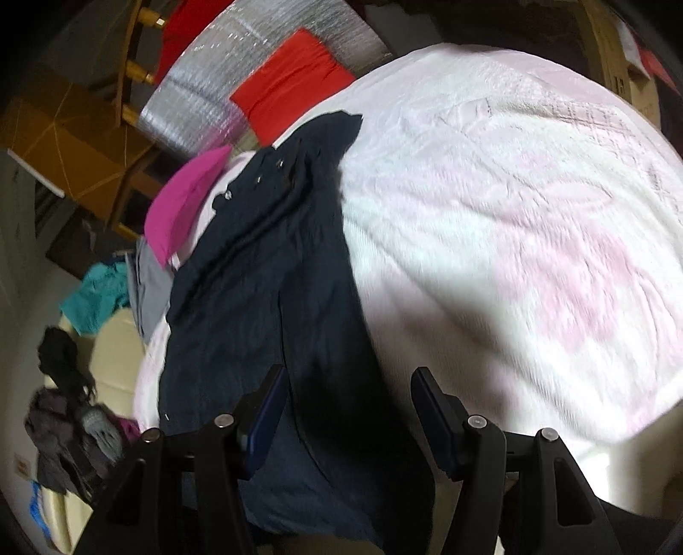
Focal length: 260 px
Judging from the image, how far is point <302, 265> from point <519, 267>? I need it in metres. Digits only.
0.153

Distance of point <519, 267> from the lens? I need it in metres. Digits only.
0.121

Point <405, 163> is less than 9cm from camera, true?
Nope

